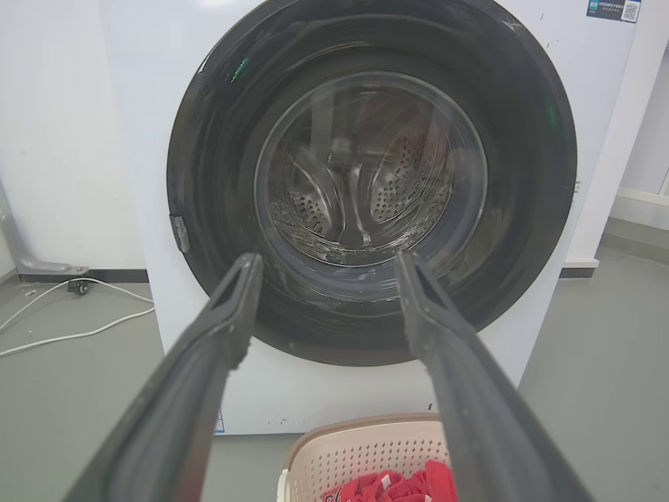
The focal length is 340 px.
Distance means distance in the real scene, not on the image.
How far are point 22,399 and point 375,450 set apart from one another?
0.78 meters

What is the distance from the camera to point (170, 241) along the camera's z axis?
45.5cm

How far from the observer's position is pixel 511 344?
0.58 m

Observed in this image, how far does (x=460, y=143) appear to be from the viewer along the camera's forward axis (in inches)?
17.42

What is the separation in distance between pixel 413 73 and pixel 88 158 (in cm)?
99.2

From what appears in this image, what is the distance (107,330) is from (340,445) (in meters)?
0.77

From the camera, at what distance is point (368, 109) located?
1.400ft

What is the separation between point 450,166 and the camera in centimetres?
47.2

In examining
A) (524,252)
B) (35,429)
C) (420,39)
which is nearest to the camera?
(420,39)

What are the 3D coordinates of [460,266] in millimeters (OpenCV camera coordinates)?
(179, 23, 488)

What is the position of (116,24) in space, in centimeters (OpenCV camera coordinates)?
(-23.0, -23.8, 34.4)

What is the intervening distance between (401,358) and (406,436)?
13.9 cm

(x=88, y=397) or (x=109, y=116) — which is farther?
(x=109, y=116)

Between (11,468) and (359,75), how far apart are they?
0.89 metres

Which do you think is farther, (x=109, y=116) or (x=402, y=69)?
(x=109, y=116)

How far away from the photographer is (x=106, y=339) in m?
0.92

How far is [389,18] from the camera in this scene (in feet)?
1.09

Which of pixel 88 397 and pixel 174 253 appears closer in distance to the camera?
pixel 174 253

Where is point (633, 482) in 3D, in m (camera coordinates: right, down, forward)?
(0.550, 0.427, 0.602)

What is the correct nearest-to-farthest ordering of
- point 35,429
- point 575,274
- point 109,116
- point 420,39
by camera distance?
point 420,39
point 35,429
point 109,116
point 575,274

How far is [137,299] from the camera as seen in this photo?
108.7cm

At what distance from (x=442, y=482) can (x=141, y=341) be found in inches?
31.30

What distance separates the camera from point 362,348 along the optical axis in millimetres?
515
